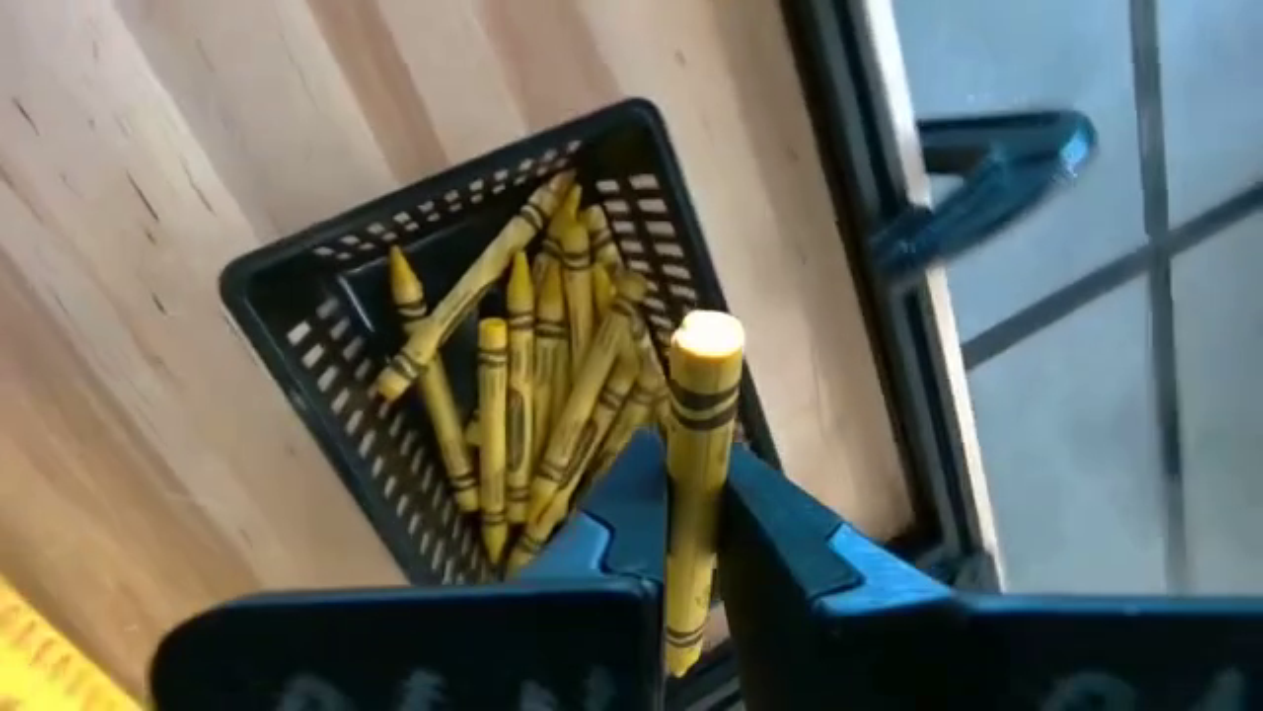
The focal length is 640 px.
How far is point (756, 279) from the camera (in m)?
0.24
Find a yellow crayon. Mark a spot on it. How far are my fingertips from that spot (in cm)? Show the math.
Where the fingertips would meet: pixel (706, 465), depth ≈ 10.9 cm
Yellow crayon: pixel (401, 372), depth ≈ 19.2 cm
Forward = object depth - fingertip depth = 19.2 - 10.9 = 8.3 cm
Right of the fingertips ≈ -8.3 cm
Down from the fingertips ≈ -1.4 cm
Total distance = √(forward² + right² + down²) = √(8.3² + (-8.3)² + (-1.4)²) = 11.8 cm
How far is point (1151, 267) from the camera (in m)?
1.56
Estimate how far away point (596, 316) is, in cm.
21.2
